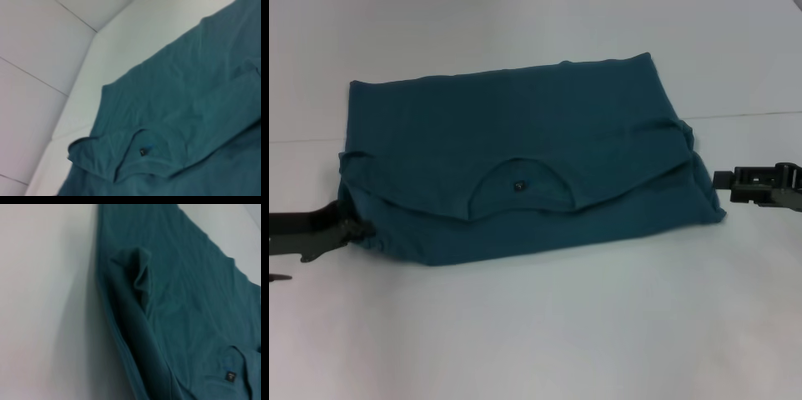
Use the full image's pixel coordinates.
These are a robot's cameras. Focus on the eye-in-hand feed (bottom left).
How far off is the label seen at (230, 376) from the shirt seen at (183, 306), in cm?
Roughly 13.4 centimetres in a straight line.
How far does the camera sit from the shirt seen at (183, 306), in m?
0.351 metres.
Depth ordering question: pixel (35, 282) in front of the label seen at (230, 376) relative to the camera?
Yes
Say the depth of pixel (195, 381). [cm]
Close to 30.8 centimetres.
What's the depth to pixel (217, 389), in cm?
About 34.2 centimetres from the camera.
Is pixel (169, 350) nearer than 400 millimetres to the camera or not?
Yes
